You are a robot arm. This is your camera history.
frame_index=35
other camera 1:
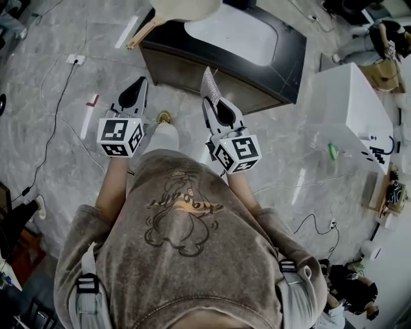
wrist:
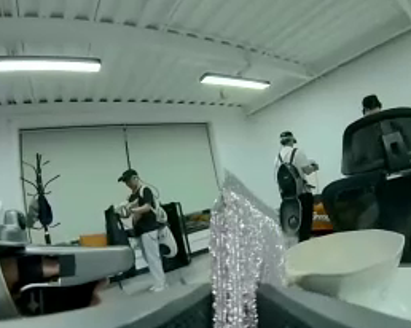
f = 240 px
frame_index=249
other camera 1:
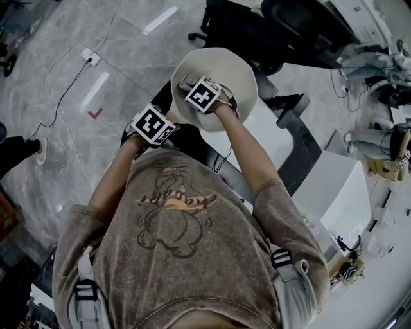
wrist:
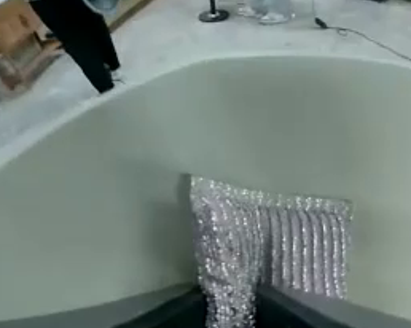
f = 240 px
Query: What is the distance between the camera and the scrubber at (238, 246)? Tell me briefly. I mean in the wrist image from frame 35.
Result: About 0.10 metres.
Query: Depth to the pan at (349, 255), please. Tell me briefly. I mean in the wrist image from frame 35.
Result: Approximately 0.58 metres.
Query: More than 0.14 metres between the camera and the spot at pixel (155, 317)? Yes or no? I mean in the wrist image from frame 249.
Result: no
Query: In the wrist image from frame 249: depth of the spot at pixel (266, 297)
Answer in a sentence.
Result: The spot at pixel (266, 297) sits about 0.09 metres away.
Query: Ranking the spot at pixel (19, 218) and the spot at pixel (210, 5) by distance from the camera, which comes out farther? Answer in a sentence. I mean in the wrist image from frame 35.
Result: The more distant is the spot at pixel (210, 5).
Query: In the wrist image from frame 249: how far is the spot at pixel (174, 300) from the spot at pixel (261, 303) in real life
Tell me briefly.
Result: approx 0.04 metres
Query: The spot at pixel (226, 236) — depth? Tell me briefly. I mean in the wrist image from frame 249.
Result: 0.10 metres from the camera.
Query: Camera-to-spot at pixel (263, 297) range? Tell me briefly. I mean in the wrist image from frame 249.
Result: Looks like 0.09 metres.
